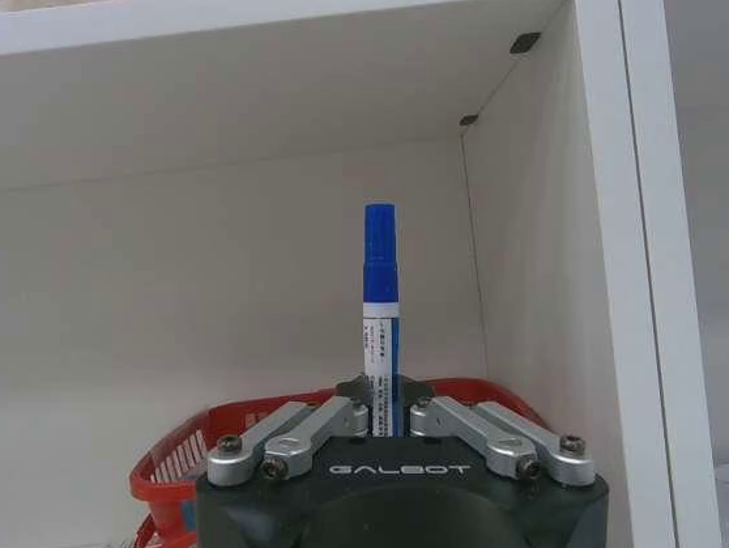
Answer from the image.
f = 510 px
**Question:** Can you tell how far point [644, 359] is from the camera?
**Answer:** 8.5in

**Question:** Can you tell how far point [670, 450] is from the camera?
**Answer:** 8.5in

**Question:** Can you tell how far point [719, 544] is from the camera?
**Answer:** 8.5in

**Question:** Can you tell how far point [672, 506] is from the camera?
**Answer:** 8.6in

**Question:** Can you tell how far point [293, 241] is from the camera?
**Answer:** 17.7in

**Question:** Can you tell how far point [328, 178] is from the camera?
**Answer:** 17.7in

